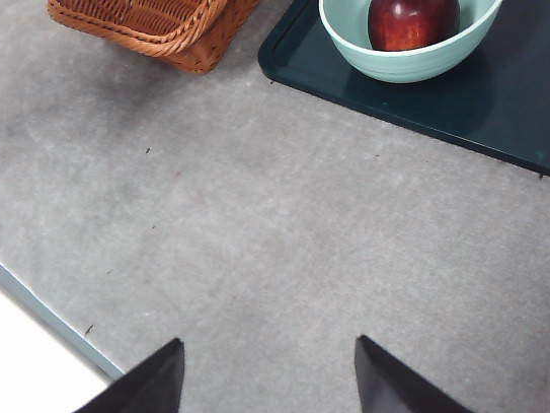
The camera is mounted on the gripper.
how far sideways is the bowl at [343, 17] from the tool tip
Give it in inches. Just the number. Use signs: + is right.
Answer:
2
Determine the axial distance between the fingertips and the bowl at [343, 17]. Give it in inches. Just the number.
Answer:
11
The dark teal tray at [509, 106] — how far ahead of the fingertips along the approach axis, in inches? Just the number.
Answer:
8
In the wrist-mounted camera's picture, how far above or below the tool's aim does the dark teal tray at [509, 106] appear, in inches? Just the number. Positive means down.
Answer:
-2
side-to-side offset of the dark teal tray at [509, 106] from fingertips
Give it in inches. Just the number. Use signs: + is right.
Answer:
6
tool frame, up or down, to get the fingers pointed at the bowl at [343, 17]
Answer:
up
